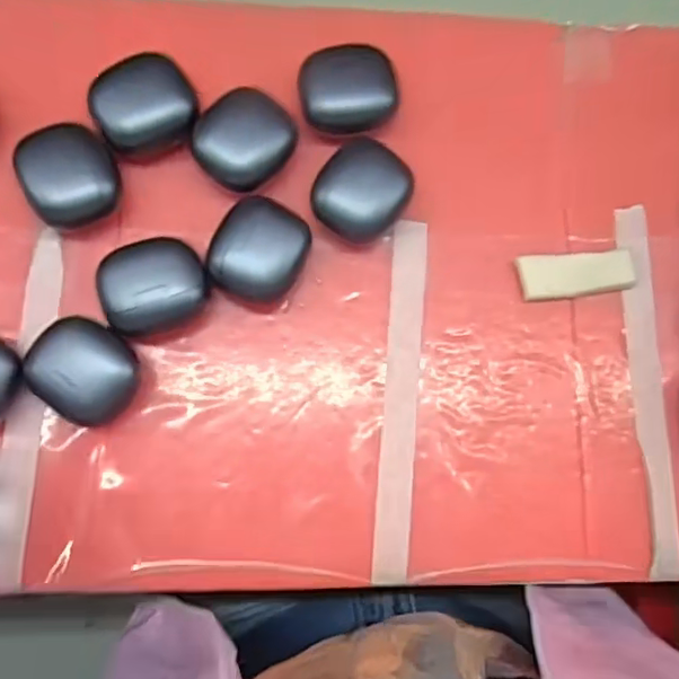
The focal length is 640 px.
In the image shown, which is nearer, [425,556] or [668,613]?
[425,556]

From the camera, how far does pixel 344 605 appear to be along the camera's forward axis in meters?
0.432

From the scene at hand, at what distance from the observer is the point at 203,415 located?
0.361 m

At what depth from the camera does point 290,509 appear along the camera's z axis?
0.358m

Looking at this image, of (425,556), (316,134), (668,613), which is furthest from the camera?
(668,613)

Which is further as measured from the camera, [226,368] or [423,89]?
[423,89]

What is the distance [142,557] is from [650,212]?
0.364 m

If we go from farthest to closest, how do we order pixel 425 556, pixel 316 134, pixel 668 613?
pixel 668 613 → pixel 316 134 → pixel 425 556

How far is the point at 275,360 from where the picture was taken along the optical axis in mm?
370

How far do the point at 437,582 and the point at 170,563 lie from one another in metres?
0.148

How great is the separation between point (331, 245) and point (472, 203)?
9.1 centimetres

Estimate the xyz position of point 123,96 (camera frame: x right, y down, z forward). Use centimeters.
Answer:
(-11.9, -13.3, 37.0)

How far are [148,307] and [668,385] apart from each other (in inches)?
11.88

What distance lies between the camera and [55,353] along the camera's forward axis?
33.7 centimetres

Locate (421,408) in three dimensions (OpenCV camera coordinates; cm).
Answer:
(4.7, 4.0, 36.9)

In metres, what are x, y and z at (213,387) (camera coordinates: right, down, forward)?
(-0.071, 0.027, 0.365)

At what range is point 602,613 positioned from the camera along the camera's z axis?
0.362 meters

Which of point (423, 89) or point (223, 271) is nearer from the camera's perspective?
point (223, 271)

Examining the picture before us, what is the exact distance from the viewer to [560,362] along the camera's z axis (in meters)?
0.378

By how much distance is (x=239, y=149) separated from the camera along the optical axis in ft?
1.193

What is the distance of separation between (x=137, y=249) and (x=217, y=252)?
0.138 feet

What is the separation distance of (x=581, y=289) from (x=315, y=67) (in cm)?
20.2

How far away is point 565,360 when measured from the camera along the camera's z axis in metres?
0.378
